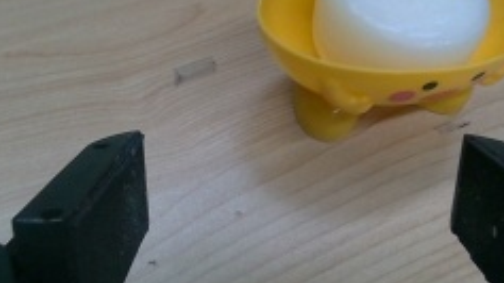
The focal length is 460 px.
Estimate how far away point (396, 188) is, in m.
0.200
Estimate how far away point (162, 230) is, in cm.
18.0
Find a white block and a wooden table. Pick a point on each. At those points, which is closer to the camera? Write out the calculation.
White block: at (400, 1), depth ≈ 16.6 cm
Wooden table: at (20, 9), depth ≈ 23.2 cm
Depths: 16.6 < 23.2
Closer: white block
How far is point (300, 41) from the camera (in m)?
0.190
